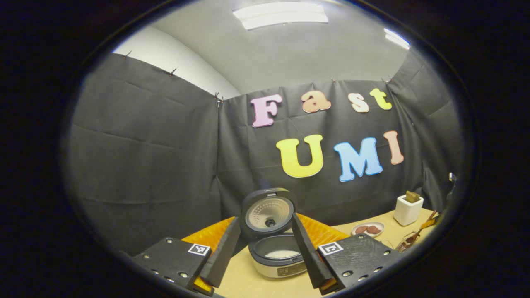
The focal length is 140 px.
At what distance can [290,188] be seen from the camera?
90.4 cm

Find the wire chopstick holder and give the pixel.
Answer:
[407,241]

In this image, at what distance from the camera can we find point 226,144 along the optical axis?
114.8 cm

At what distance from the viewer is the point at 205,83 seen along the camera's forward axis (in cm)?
196.7

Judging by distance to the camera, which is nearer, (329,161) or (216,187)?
(329,161)

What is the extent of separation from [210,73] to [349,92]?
2568 mm

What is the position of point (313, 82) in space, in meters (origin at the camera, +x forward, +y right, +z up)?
(1.154, 0.514, 0.816)

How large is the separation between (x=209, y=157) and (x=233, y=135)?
0.308m

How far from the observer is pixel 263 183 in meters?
0.969

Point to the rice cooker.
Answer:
(276, 259)

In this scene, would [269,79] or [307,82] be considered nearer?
[307,82]

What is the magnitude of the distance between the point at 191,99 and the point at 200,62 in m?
1.721

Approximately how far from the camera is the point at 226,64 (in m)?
2.250

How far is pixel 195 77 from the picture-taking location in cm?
171.8

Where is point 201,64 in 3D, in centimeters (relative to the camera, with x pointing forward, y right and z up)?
(185.3, -122.6, 190.5)

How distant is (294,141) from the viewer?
99.6cm

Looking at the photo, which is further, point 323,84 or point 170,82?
point 323,84

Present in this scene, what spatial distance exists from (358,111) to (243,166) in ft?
3.730

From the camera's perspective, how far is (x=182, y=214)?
65.2 cm
